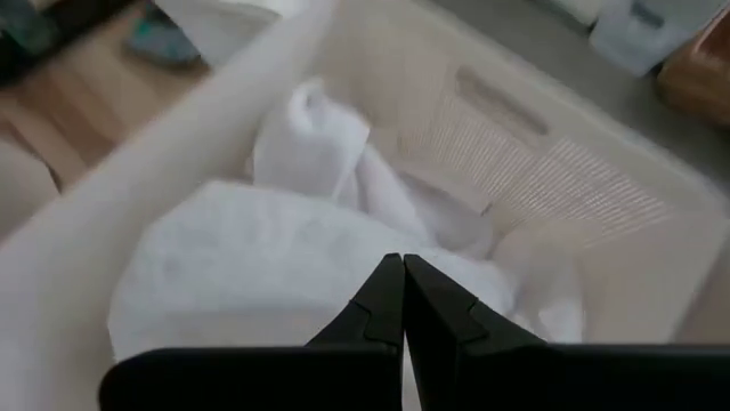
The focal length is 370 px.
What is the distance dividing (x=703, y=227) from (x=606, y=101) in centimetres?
153.1

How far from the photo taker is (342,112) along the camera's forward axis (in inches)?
10.55

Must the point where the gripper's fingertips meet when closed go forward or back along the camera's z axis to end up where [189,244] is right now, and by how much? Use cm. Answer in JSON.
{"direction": "forward", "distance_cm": 8.9}

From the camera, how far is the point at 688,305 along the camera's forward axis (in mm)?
186

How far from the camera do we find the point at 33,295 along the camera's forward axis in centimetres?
23.1

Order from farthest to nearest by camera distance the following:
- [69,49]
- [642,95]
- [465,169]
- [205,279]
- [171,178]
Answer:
[642,95] > [69,49] > [465,169] > [171,178] > [205,279]

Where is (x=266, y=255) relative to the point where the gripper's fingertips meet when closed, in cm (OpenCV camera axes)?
(-6.6, 0.7, 9.1)

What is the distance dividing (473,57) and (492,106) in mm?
41

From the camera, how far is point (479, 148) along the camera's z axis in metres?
0.327

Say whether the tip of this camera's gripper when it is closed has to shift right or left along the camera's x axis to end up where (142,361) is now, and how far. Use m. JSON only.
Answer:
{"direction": "left", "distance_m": 0.032}

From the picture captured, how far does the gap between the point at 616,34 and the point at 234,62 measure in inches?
68.78

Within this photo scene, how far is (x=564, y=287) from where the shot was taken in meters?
0.256

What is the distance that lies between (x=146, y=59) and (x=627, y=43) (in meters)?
1.708

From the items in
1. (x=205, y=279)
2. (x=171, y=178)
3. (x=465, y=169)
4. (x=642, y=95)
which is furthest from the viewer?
(x=642, y=95)

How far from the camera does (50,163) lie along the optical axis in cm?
45.7

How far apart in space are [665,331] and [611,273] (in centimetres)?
8.7

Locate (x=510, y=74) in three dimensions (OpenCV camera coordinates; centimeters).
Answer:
(9.7, -9.1, 25.2)

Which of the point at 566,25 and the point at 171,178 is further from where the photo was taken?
the point at 566,25

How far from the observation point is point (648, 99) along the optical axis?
4.823ft

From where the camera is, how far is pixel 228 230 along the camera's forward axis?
20.3 centimetres

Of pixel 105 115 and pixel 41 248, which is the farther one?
pixel 105 115

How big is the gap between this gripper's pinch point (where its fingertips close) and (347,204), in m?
0.147

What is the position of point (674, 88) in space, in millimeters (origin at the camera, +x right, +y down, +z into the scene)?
(1153, -448, 1383)

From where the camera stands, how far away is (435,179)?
0.331 m

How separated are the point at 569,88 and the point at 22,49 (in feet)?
5.415

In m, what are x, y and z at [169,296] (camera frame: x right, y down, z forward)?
(-0.102, 0.046, 0.188)

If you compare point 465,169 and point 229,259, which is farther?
point 465,169
